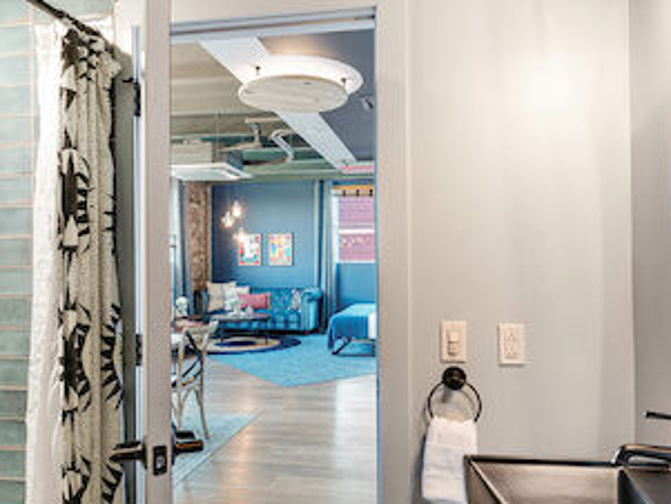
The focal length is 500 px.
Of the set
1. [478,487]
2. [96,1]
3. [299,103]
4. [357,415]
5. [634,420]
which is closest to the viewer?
[478,487]

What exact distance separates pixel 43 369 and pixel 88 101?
861mm

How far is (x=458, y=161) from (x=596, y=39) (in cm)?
55

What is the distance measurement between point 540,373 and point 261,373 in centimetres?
505

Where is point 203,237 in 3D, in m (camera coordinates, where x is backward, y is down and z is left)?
(-9.37, -0.25, 2.45)

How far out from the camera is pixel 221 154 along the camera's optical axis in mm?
6704

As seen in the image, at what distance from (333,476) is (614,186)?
260 cm

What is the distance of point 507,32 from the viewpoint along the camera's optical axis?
1547 mm

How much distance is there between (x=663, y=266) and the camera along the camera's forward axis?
131 cm

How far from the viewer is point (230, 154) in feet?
22.9

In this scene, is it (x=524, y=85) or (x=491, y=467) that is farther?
(x=524, y=85)

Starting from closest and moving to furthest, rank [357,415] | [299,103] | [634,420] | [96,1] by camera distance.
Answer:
1. [634,420]
2. [96,1]
3. [299,103]
4. [357,415]

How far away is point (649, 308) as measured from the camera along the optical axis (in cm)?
138

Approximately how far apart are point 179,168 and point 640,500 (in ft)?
19.2

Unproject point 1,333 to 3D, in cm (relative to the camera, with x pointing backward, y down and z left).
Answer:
(-185, 30, 123)

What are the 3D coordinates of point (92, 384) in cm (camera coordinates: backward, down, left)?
(-163, 44, 79)

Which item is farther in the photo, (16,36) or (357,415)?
(357,415)

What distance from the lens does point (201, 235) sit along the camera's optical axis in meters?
9.32

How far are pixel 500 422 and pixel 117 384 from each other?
50.3 inches

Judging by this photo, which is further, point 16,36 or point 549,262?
point 16,36

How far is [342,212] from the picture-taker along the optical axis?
9.29 m

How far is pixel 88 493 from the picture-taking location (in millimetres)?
1607

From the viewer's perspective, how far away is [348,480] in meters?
3.19
